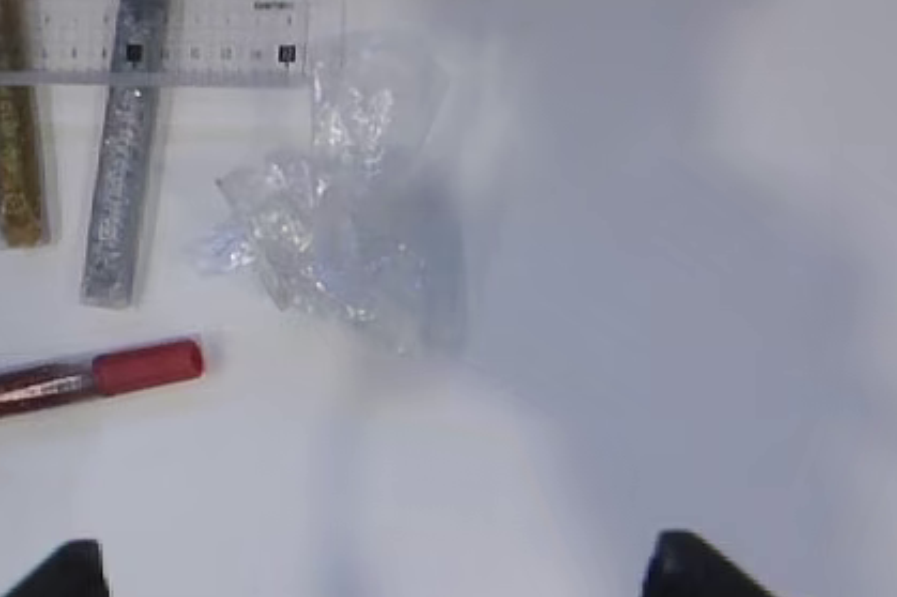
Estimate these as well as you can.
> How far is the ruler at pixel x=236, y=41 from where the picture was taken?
Somewhere near 13.4 inches.
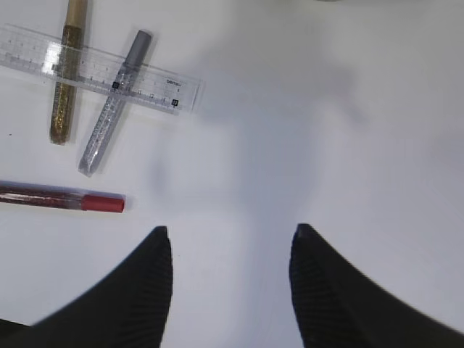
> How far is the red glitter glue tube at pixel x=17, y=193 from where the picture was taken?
Somewhere near 11.9 inches.
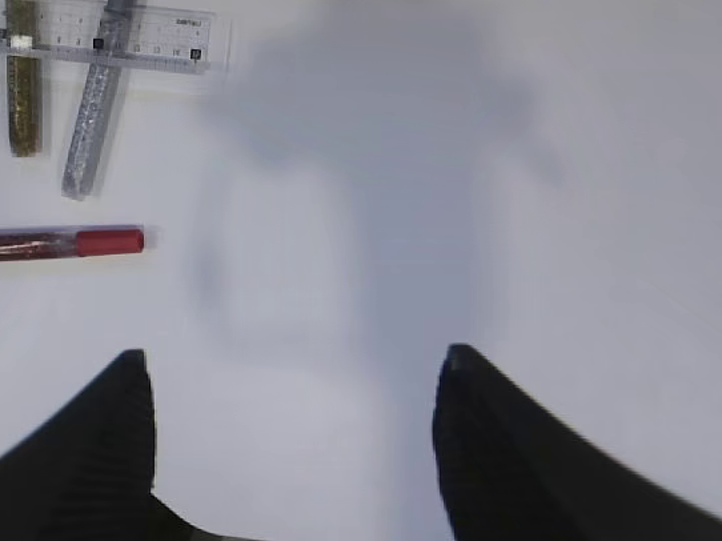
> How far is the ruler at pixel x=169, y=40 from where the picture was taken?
Somewhere near 13.5 inches.
